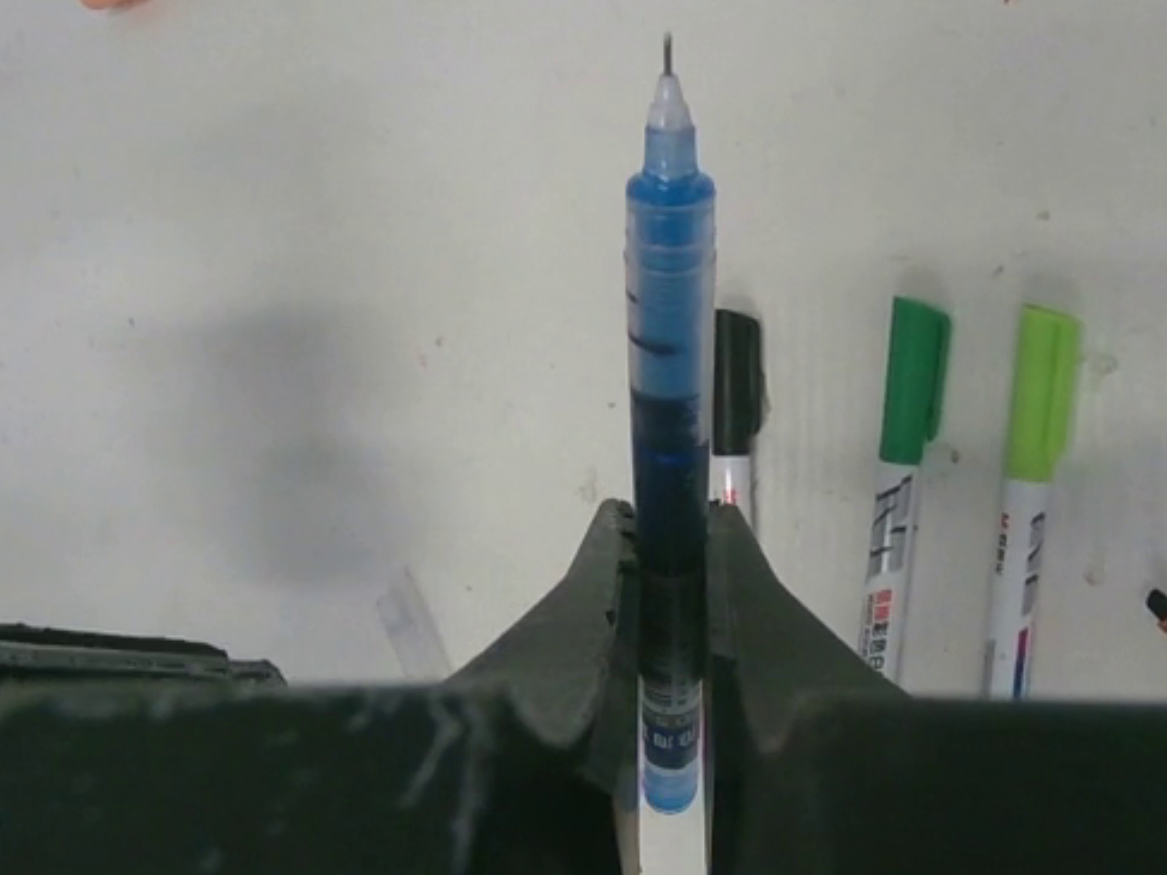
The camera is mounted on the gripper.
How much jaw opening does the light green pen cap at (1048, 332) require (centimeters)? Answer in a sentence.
From the image, the width of the light green pen cap at (1048, 332) is estimated at 1.3 cm.
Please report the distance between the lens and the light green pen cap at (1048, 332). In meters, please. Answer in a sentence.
The camera sees the light green pen cap at (1048, 332) at a depth of 0.217 m.
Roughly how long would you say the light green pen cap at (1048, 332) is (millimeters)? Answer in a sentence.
Taking its longest dimension, the light green pen cap at (1048, 332) measures about 40 mm.
